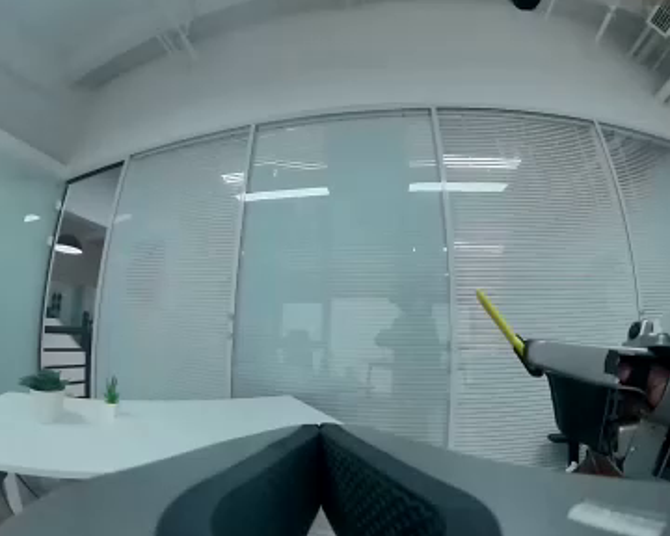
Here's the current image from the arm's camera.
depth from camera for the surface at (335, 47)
roughly 1.79 meters
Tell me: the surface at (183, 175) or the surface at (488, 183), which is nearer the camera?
the surface at (488, 183)
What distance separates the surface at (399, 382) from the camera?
roughly 1.23 meters
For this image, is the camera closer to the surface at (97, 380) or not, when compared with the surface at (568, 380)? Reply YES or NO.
NO
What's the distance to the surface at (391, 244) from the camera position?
roughly 1.40 meters
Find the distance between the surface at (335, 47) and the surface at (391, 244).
roughly 1.58 meters
